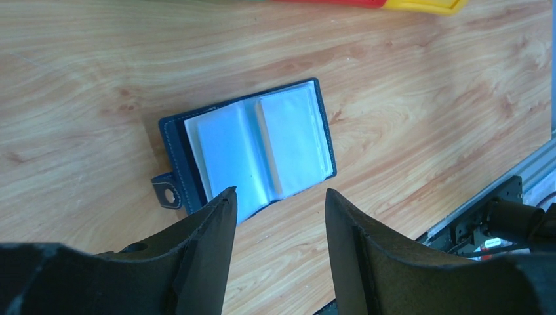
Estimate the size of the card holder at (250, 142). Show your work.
Physical size ≈ 16.9 cm
Edge pixels: (153, 183), (330, 135)
Size in pixels = √((330 - 153)² + (183 - 135)²) = 183 px
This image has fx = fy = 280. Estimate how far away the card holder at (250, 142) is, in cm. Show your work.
Distance from the camera = focal length × physical size / size in pixels = 280 × 16.9 / 183 = 25.9 cm
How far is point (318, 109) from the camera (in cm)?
27.2
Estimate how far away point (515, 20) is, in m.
0.439
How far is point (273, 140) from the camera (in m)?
0.250
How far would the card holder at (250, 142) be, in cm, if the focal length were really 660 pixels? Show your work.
Distance from the camera = focal length × physical size / size in pixels = 660 × 16.9 / 183 = 61.0 cm
